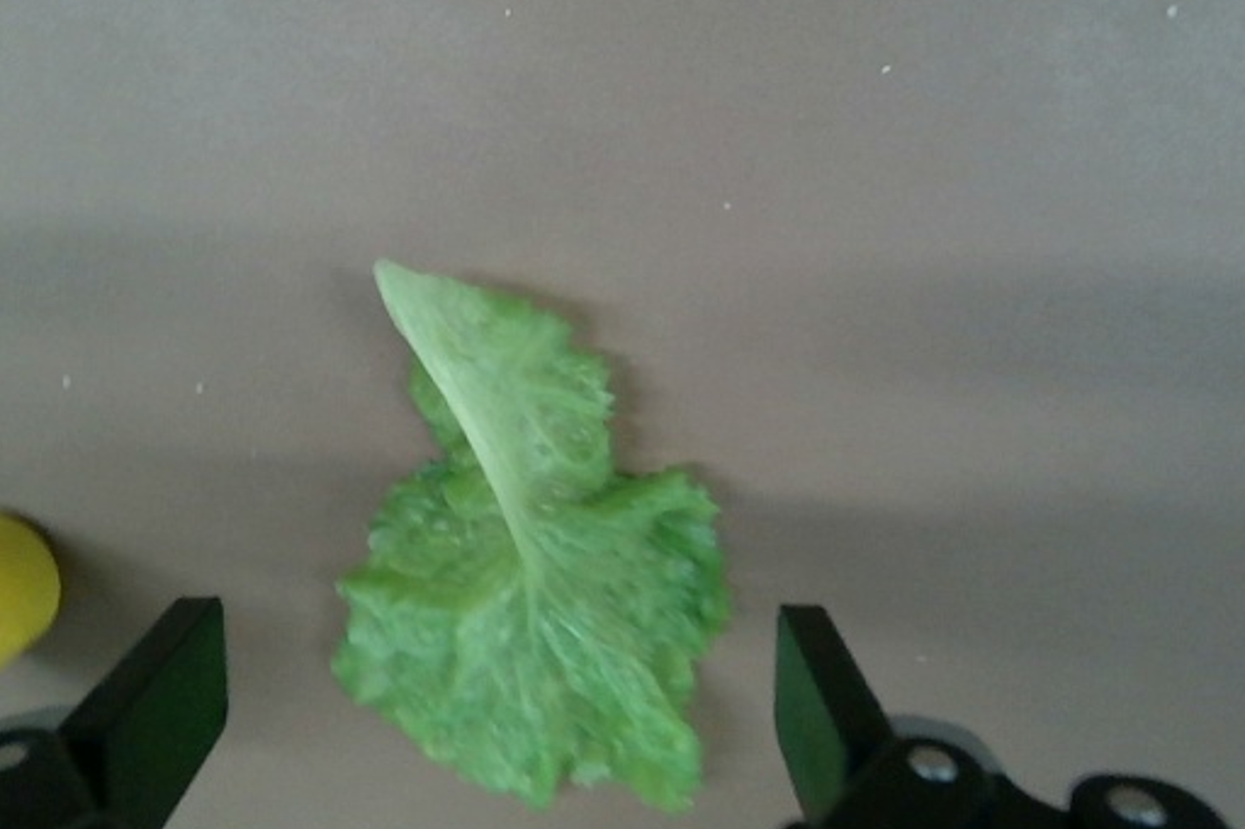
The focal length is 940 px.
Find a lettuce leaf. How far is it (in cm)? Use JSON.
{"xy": [541, 604], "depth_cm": 25.8}
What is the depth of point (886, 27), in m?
0.248
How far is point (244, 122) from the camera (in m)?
0.270
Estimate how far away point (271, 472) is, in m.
0.285
